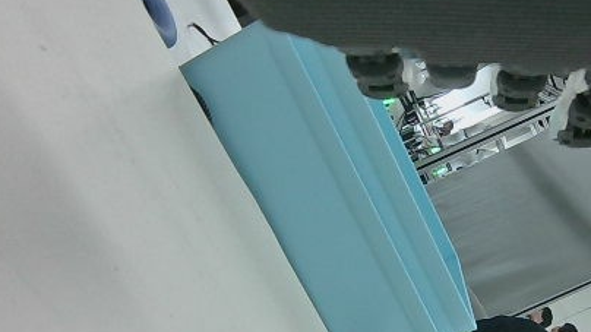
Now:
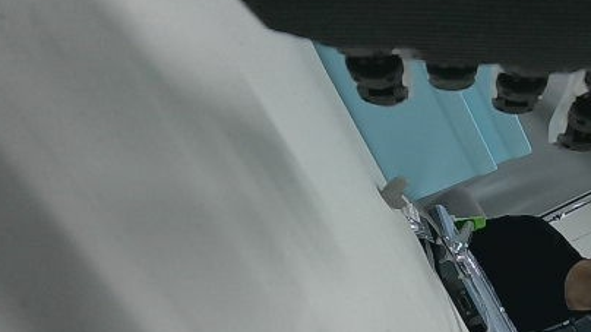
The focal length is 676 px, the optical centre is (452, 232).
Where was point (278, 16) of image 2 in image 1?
on the gripper
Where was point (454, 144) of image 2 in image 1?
[403, 320]
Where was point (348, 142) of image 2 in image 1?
out of view
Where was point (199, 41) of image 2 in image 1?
out of view
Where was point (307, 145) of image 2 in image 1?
out of view
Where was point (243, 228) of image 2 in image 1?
out of view
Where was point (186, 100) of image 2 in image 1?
out of view
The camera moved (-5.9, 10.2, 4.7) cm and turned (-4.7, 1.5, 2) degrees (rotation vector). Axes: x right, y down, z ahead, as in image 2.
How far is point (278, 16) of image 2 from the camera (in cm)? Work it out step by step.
In image 1: it moves with the camera, so can't triangulate
Depth ≈ 8.7 cm
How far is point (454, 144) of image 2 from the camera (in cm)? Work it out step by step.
In image 1: (403, 320)
Lens distortion: small
Without the rotation = (403, 320) rotated by (4.7, -1.5, -2) degrees = (388, 266)
Parallax in y = 266 - 144 = 122 px
Pixels from centre = 266 - 232 = 34 px
Depth = (focal length * move down - pixels from centre * move ahead) / parallax = (676 * 10.2 - 34 * 4.7) / 122 = (6895.2 - 159.8) / 122 = 6735.4 / 122 = 55.2 cm
